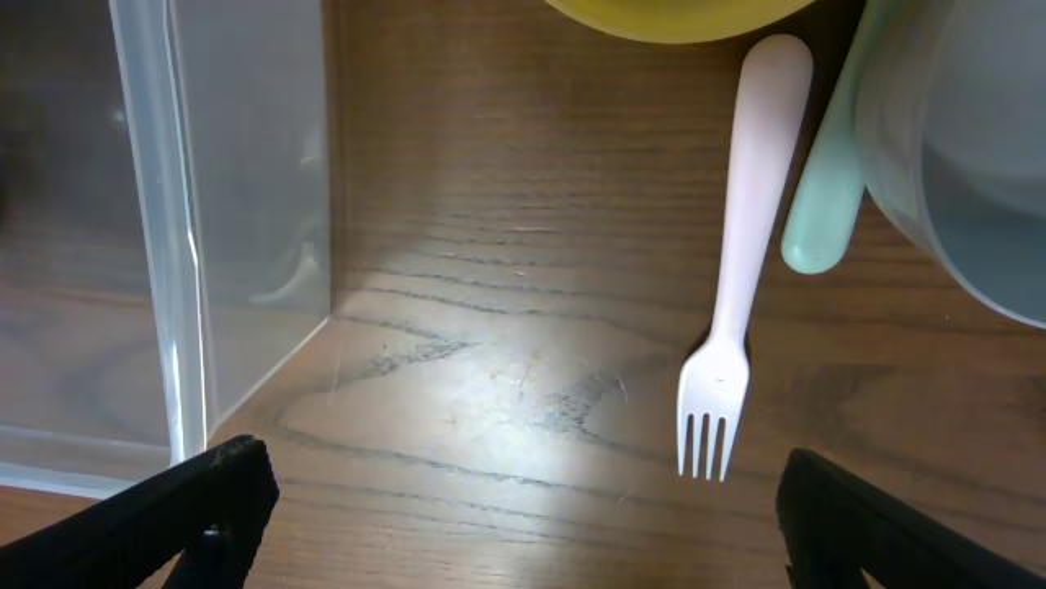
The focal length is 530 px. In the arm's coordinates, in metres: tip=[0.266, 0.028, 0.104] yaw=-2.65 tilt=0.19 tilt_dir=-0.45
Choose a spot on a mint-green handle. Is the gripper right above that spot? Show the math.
Mint-green handle: pixel (826, 203)
Spot straight below the gripper: (553, 300)
Error right in the picture ~ 0.091 m
Error up in the picture ~ 0.040 m
Picture right, in the arm's axes = (cos(yaw), sin(yaw)) = (cos(-2.65), sin(-2.65)) = (-0.882, -0.472)
Picture up, in the arm's axes = (-sin(yaw), cos(yaw)) = (0.472, -0.882)
Move = error right * picture right + error up * picture up = 0.091 * (-0.882, -0.472) + 0.040 * (0.472, -0.882) = (-0.061, -0.078) m
New position = tip + move = (0.266, 0.028) + (-0.061, -0.078) = (0.205, -0.050) m
Distance to move = sqrt((-0.061)**2 + (-0.078)**2) = 0.099 m
Lined up (within 0.02 m)? 0.099 >= 0.02, so no
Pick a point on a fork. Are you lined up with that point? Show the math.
Fork: pixel (778, 62)
Spot straight below the gripper: (553, 300)
Error right in the picture ~ 0.070 m
Error up in the picture ~ 0.084 m
Picture right, in the arm's axes = (cos(yaw), sin(yaw)) = (cos(-2.65), sin(-2.65)) = (-0.882, -0.472)
Picture up, in the arm's axes = (-sin(yaw), cos(yaw)) = (0.472, -0.882)
Move = error right * picture right + error up * picture up = 0.070 * (-0.882, -0.472) + 0.084 * (0.472, -0.882) = (-0.022, -0.107) m
New position = tip + move = (0.266, 0.028) + (-0.022, -0.107) = (0.244, -0.079) m
Distance to move = sqrt((-0.022)**2 + (-0.107)**2) = 0.109 m
Lined up (within 0.02 m)? 0.109 >= 0.02, so no
